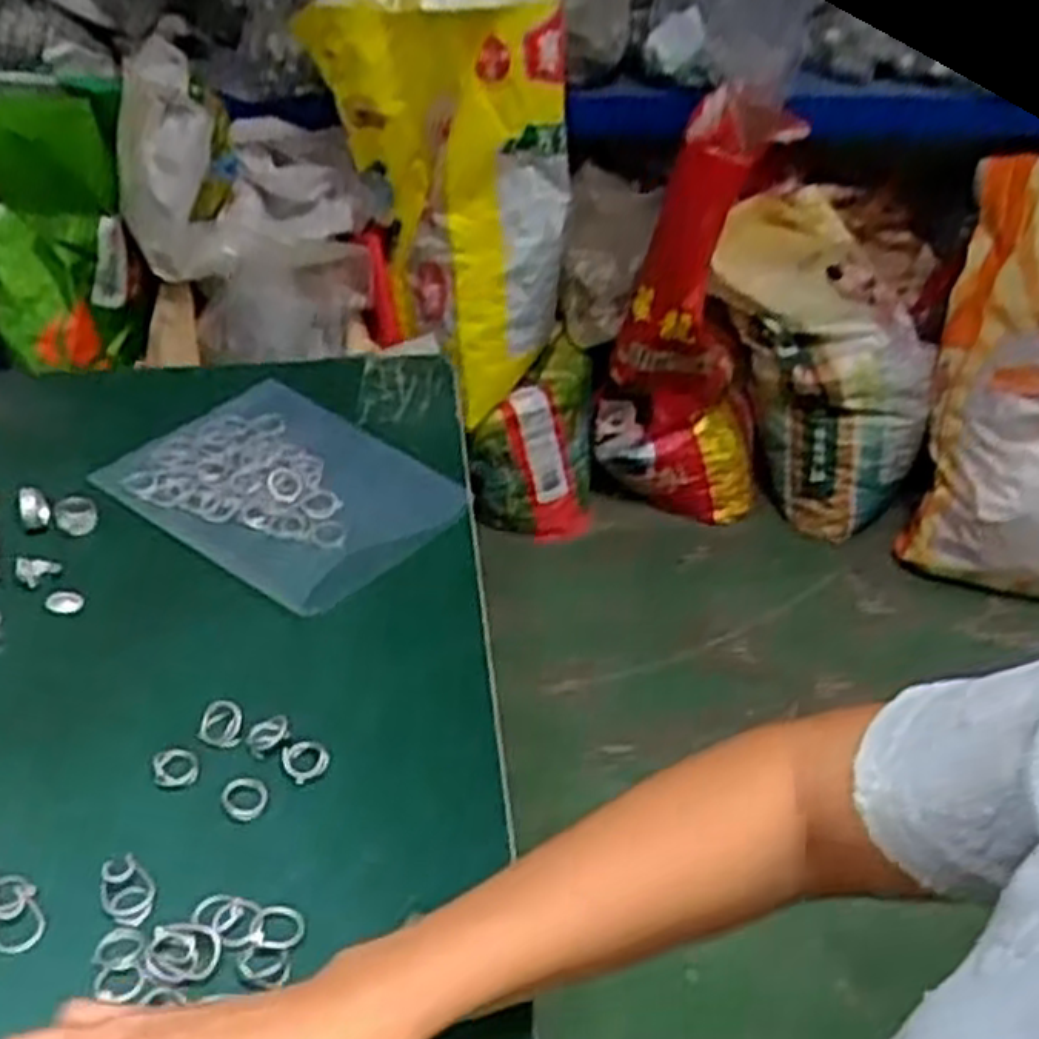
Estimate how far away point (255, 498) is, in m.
0.680
